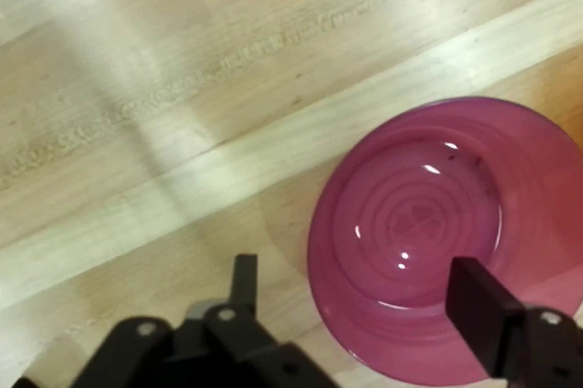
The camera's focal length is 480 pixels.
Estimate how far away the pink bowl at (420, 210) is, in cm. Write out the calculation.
Real size ≈ 14.3 cm
Opposite edges: (327, 329), (577, 147)
Size in pixels = √((577 − 327)² + (329 − 147)²) = 309 px
Distance from the camera = focal length × real size / size in pixels = 480 × 14.3 / 309 = 22.2 cm
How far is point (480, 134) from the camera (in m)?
0.218
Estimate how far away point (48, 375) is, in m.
0.248
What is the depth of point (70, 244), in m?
0.231
